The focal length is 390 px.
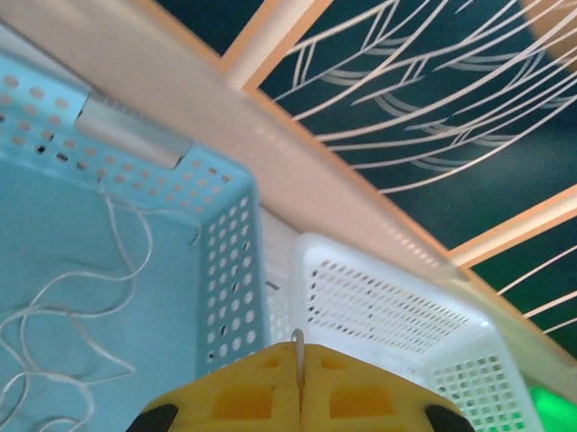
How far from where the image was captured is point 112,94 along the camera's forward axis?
38.9cm

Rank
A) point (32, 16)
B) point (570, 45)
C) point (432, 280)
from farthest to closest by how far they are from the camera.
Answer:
point (432, 280)
point (32, 16)
point (570, 45)

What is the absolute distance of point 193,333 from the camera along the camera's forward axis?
31.1 centimetres

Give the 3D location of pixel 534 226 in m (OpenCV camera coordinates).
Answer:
(0.284, 0.013, 0.445)

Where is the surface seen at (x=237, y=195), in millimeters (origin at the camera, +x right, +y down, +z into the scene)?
(-44, -18, 342)

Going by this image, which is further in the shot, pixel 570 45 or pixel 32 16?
pixel 32 16

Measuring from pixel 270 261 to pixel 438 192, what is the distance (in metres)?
0.200

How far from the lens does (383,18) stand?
320 mm

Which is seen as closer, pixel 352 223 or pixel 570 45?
pixel 570 45

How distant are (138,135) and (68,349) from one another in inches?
6.13

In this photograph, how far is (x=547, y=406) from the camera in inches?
19.20

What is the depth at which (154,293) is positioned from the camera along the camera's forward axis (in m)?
0.306

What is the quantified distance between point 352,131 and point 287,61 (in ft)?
0.309

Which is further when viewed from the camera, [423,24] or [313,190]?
[313,190]

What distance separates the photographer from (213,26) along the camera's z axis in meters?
0.338

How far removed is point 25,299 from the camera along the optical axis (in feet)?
0.801

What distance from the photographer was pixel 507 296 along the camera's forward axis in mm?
532

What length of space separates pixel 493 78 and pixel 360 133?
0.410 ft

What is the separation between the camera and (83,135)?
281 mm

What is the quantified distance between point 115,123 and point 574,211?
466 mm

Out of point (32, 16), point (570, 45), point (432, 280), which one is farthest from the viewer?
point (432, 280)

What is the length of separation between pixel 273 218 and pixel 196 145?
17.7 centimetres

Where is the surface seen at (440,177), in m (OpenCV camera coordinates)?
(0.163, -0.041, 0.416)
